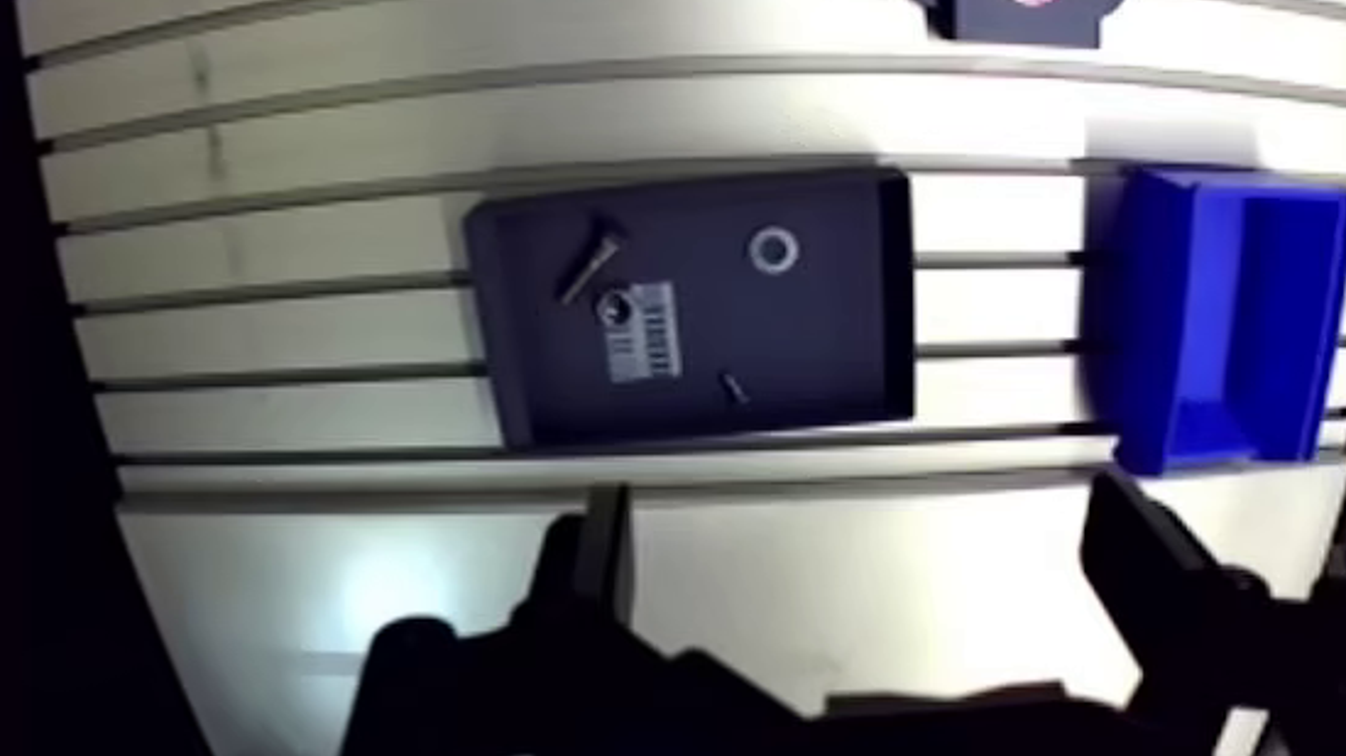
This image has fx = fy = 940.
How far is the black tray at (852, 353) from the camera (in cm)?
45.4
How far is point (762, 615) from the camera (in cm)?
54.2
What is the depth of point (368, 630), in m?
0.541
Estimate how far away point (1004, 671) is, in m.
0.563
